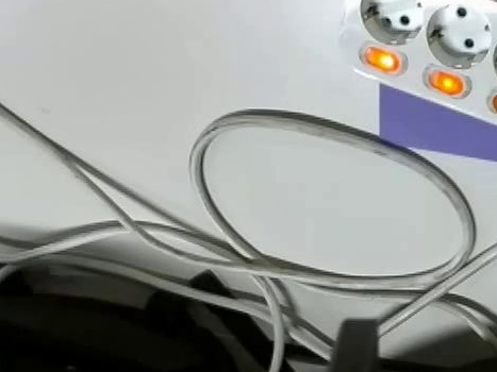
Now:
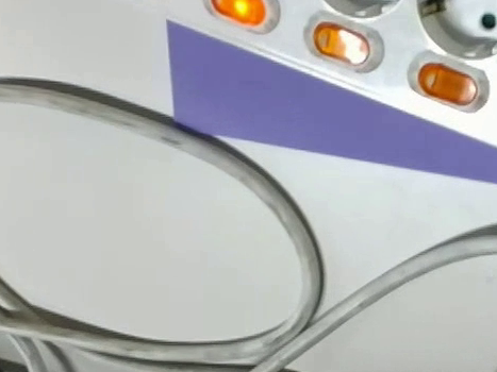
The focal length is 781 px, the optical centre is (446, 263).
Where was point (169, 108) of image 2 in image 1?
[376, 130]
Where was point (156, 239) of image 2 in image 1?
[360, 211]
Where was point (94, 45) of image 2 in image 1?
[327, 91]
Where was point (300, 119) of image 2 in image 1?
[467, 138]
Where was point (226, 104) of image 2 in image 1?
[417, 128]
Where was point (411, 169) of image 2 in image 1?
out of view
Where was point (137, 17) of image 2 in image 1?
[359, 75]
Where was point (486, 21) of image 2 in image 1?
out of view
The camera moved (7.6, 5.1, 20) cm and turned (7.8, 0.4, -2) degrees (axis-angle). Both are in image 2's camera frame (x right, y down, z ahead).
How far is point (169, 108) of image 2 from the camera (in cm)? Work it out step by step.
Same point in image 1: (376, 130)
Lens distortion: small
Without the rotation = (376, 130) rotated by (-7.8, -0.4, 2) degrees = (374, 235)
Shift in x = 374 - 169 = 205 px
Pixels from centre = 374 - 446 = -72 px
Depth = (focal length * move right - pixels from centre * move ahead) / shift = (781 * 7.6 - (-72) * 20) / 205 = (5935.6 - (-1440)) / 205 = 7375.6 / 205 = 36.0 cm
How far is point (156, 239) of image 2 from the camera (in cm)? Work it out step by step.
Same point in image 1: (360, 211)
Lens distortion: small
Without the rotation = (360, 211) rotated by (-7.8, -0.4, 2) degrees = (354, 314)
Shift in x = 354 - 156 = 198 px
Pixels from centre = 354 - 446 = -92 px
Depth = (focal length * move right - pixels from centre * move ahead) / shift = (781 * 7.6 - (-92) * 20) / 198 = (5935.6 - (-1840)) / 198 = 7775.6 / 198 = 39.3 cm
